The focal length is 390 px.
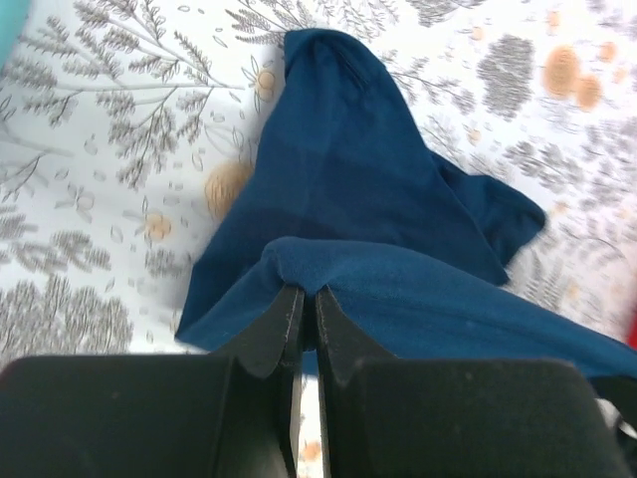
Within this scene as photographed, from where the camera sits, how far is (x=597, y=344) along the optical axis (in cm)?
19.9

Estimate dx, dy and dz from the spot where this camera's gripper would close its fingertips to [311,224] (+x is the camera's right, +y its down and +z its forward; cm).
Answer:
(0.2, -3.0, 10.9)

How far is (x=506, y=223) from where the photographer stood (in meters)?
0.309

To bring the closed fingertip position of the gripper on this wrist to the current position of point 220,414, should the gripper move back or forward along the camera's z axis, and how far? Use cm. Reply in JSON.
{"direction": "back", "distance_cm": 10.8}

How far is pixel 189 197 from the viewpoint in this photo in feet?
0.772

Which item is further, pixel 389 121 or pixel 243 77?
pixel 389 121

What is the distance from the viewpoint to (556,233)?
0.368 meters

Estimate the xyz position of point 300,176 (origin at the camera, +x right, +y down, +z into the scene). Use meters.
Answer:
(-0.007, -0.041, 0.246)

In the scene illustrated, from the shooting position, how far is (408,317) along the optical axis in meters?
0.167

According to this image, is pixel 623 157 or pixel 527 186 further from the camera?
pixel 623 157

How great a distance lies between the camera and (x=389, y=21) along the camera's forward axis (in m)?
0.255

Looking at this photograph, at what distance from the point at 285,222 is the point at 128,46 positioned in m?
0.129

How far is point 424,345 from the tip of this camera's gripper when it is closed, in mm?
64

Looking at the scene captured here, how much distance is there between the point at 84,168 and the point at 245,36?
0.386 ft

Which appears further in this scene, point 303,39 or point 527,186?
point 527,186

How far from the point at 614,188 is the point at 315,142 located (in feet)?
1.090

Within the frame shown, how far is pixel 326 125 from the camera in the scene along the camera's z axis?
0.244 m

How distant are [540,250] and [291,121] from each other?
277mm

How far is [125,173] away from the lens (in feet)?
0.719

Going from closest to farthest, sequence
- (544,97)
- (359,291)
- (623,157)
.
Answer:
(359,291) < (544,97) < (623,157)

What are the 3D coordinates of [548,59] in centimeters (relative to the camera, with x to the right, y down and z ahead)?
(19.4, -14.9, 31.3)

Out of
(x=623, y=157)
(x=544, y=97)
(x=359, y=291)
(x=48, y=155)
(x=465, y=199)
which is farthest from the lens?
(x=623, y=157)

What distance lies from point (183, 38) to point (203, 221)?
0.104 metres

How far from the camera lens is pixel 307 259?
13.8 cm

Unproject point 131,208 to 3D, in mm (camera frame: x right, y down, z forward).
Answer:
(-103, -20, 225)

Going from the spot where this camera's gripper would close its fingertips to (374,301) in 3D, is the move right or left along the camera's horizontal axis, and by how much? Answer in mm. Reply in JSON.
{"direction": "right", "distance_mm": 27}

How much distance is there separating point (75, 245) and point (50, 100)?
0.077 meters
